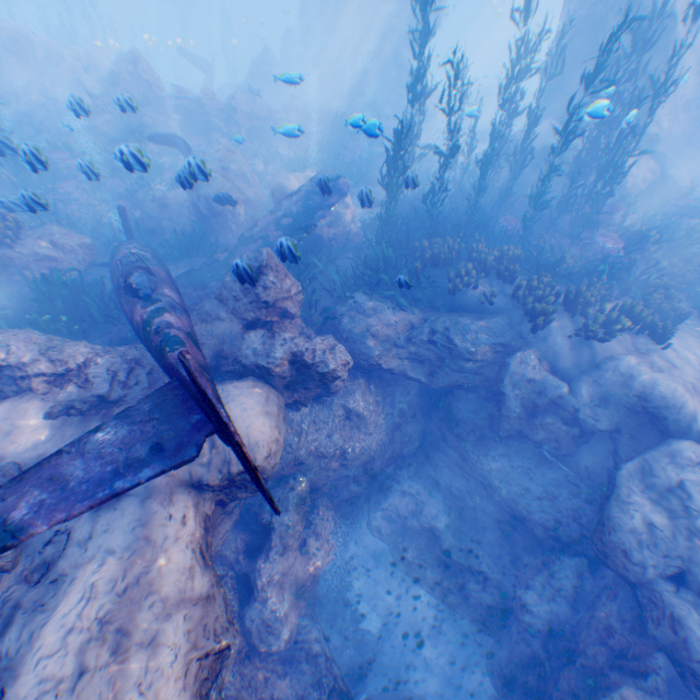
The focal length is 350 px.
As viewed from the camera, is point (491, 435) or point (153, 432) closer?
point (153, 432)

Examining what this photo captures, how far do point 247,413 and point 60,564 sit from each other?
2967mm

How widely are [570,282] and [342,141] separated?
15938 millimetres

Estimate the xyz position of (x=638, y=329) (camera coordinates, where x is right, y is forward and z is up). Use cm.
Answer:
(753, 915, 53)

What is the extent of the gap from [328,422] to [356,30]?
1214 inches

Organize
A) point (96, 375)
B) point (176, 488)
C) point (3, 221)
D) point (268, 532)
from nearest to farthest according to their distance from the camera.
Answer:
point (176, 488)
point (96, 375)
point (268, 532)
point (3, 221)

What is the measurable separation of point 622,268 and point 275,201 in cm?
1156

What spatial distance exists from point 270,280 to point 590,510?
9.66 metres

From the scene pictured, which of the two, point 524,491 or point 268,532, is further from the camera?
point 524,491

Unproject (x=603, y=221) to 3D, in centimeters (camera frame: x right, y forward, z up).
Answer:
(860, 1188, 436)

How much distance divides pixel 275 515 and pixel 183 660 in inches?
131

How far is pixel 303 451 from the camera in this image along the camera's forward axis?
8.55 metres

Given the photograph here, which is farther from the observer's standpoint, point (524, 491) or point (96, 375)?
point (524, 491)

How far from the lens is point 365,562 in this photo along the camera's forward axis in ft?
59.1

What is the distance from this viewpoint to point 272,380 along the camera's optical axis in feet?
23.6

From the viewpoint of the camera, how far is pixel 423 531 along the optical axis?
11.5 m

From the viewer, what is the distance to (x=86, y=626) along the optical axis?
3861 mm

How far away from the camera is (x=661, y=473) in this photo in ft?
22.8

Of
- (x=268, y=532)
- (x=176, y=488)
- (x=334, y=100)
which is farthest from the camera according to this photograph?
(x=334, y=100)

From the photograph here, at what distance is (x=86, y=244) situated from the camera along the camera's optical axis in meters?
10.8

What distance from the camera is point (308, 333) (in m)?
9.16

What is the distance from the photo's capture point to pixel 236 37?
51281mm

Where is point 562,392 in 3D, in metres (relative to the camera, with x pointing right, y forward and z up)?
(5.31, 8.73, -1.05)
